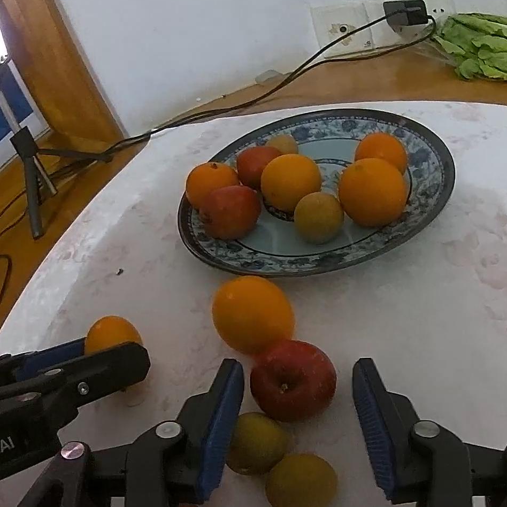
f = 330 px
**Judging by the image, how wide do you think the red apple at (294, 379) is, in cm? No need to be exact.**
It's about 3 cm across.

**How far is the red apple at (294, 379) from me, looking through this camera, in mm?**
About 106 mm.

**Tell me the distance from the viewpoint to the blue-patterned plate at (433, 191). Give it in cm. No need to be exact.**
About 17 cm from the camera.

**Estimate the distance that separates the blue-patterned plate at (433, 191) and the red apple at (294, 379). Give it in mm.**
Estimated: 126 mm.

